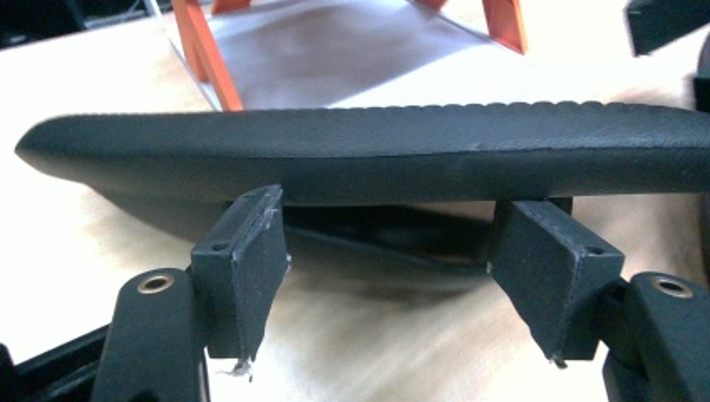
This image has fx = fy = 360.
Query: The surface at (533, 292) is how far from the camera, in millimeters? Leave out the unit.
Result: 83
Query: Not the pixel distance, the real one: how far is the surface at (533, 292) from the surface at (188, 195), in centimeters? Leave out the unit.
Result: 10.3
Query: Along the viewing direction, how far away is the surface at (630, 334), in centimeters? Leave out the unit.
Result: 6.4
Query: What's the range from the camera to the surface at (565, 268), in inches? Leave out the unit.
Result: 2.8
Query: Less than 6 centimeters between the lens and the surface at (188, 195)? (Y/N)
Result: N
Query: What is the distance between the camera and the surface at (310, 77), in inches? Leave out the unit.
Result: 11.3
